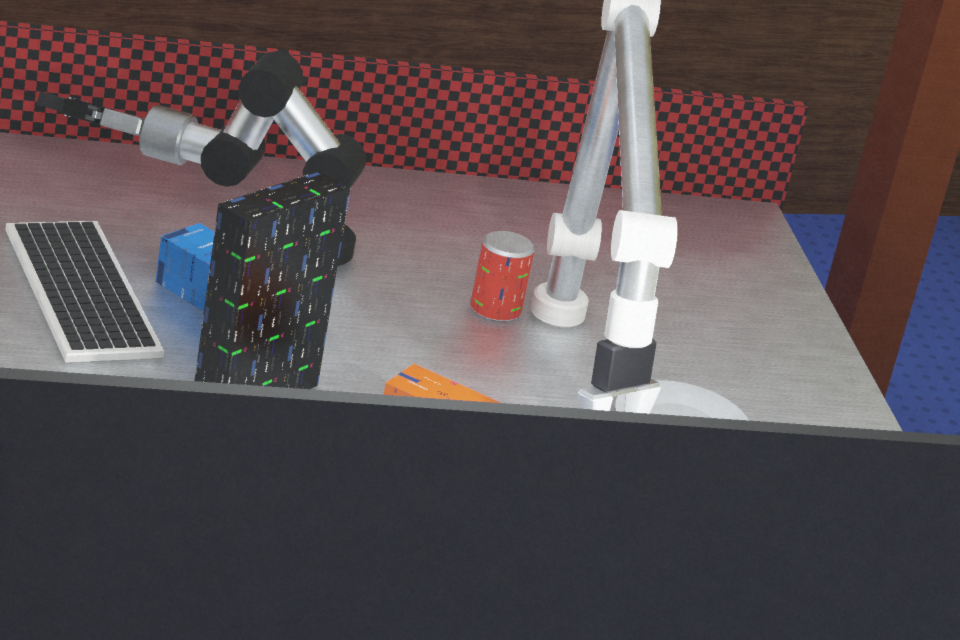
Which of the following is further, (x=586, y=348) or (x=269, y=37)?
(x=269, y=37)

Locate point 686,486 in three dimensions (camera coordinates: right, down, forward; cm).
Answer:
(21.6, 17.4, 251.8)

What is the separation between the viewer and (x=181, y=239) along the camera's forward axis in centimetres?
327.2

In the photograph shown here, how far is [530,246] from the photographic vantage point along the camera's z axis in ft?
11.003

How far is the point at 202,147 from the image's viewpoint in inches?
133.33

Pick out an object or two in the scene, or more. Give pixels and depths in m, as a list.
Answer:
- can [502,276]: 3.339 m

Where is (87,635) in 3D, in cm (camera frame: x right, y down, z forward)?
(-40.8, 32.8, 250.0)

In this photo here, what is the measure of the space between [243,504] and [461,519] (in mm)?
228

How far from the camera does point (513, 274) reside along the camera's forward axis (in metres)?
3.339

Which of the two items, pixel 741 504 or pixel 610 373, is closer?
pixel 741 504

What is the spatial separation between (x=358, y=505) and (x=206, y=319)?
1.913ft

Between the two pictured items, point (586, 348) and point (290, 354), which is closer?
point (290, 354)

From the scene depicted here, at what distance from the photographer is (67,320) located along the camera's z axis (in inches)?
123.71

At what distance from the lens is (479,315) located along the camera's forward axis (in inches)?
133.14

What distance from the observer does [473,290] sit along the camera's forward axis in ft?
11.102

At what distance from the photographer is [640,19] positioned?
121.87 inches

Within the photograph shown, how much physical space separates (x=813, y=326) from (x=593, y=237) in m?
0.404

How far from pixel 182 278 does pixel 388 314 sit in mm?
291
